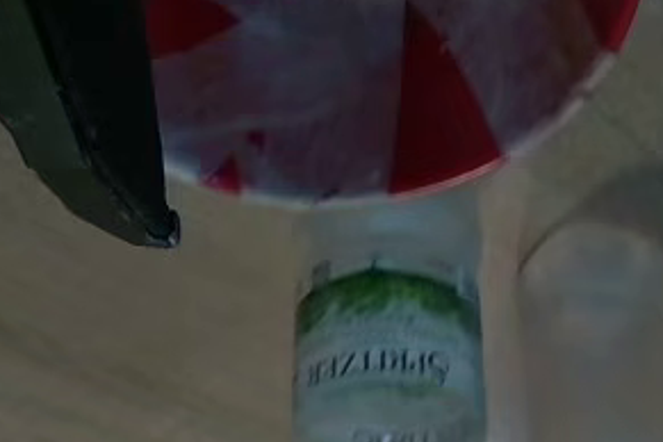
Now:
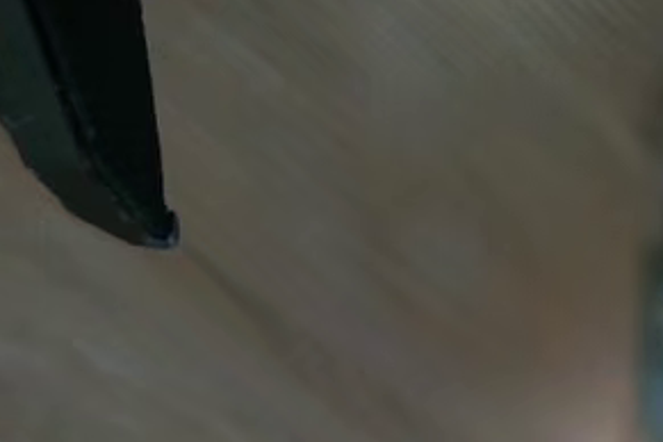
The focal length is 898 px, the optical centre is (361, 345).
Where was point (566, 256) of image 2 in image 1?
[251, 258]
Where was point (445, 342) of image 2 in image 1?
[164, 326]
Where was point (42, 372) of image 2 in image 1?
out of view
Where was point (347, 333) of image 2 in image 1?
[73, 326]
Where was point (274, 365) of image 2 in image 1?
[11, 355]
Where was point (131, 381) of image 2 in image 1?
out of view
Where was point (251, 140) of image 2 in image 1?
out of view
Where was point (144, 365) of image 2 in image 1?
out of view
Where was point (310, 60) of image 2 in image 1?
out of view
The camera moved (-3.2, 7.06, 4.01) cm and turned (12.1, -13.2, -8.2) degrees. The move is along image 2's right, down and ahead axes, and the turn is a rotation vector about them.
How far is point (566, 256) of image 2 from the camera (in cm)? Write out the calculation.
In image 1: (251, 258)
Lens distortion: small
Without the rotation = (251, 258) rotated by (-12.1, 13.2, 8.2) degrees = (459, 449)
Parallax in y = 449 - 256 = 193 px
Pixels from centre = 449 - 345 = 104 px
Depth = (focal length · move down - pixels from centre · move ahead) / parallax = (898 · 7.06 - 104 · 4.01) / 193 = (6339.88 - 417.04) / 193 = 5922.84 / 193 = 30.7 cm
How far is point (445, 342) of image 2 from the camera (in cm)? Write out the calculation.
In image 1: (164, 326)
Lens distortion: small
Without the rotation = (164, 326) rotated by (-12.1, 13.2, 8.2) degrees = (364, 503)
Parallax in y = 503 - 342 = 161 px
Pixels from centre = 503 - 345 = 158 px
Depth = (focal length · move down - pixels from centre · move ahead) / parallax = (898 · 7.06 - 158 · 4.01) / 161 = (6339.88 - 633.58) / 161 = 5706.3 / 161 = 35.4 cm
